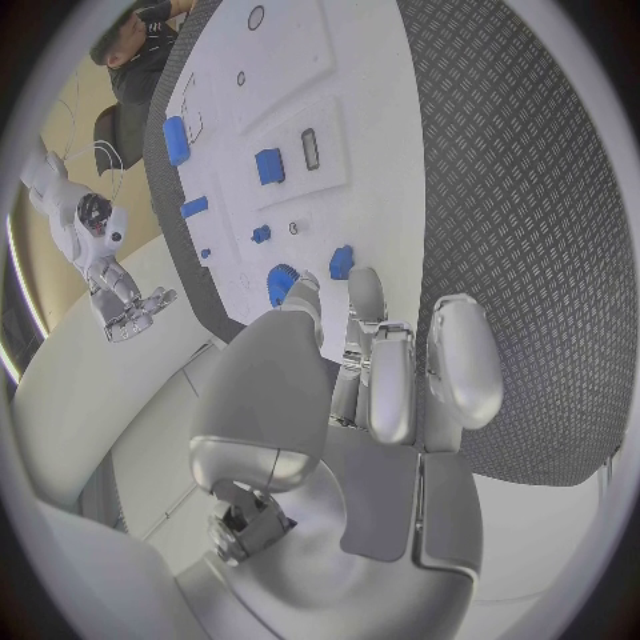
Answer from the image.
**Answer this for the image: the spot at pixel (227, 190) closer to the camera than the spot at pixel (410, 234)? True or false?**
false

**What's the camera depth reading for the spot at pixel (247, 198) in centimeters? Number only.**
17.1

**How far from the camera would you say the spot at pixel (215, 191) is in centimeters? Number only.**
18.6

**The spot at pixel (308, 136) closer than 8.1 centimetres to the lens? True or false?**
false

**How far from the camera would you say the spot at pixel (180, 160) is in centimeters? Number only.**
18.1

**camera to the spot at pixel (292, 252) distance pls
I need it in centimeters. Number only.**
18.3

